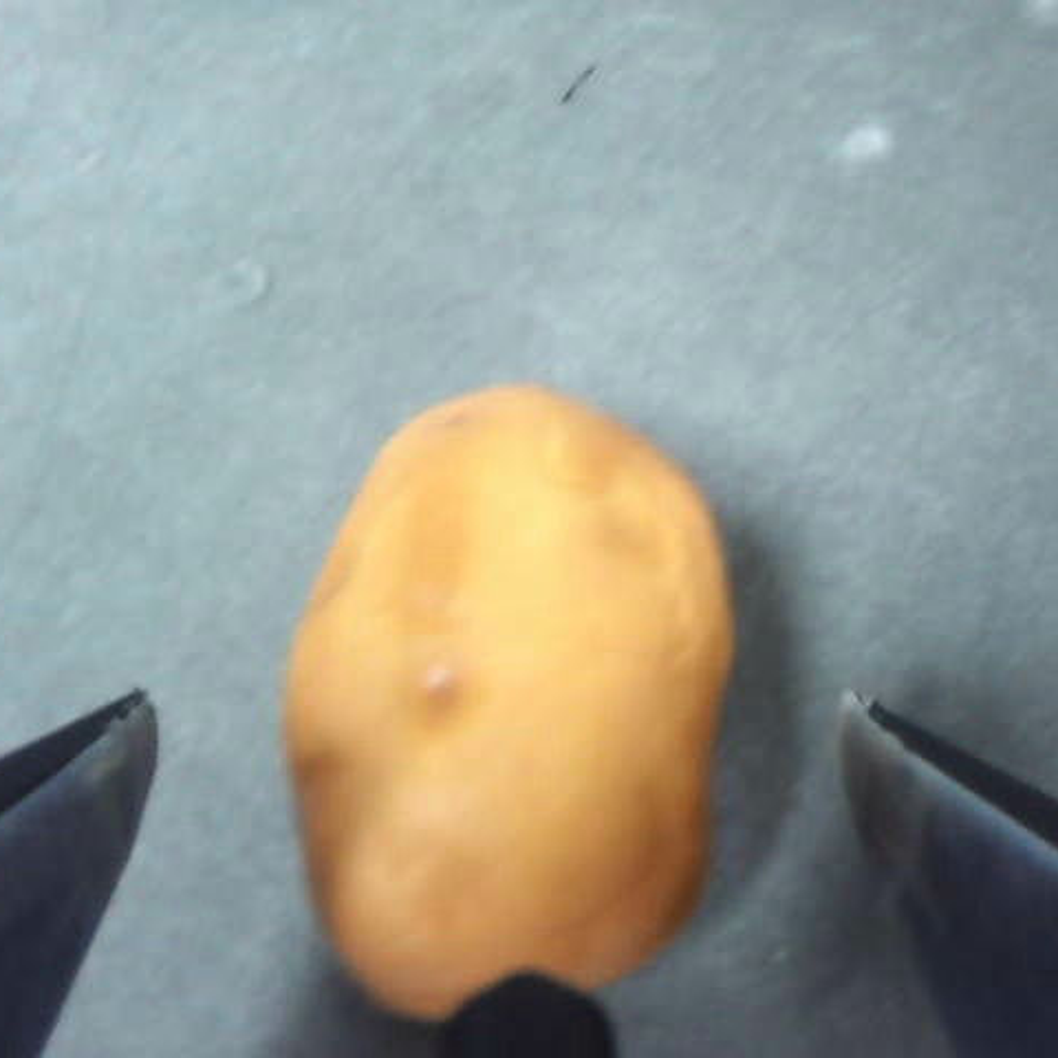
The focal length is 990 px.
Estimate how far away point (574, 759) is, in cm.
12.0
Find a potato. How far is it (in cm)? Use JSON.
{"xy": [510, 695], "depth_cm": 12.2}
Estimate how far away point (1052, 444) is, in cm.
19.1
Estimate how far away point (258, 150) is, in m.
0.274
